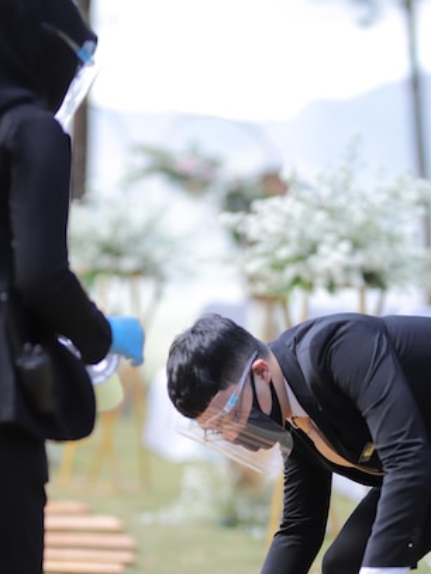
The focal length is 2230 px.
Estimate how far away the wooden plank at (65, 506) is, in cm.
1375.8
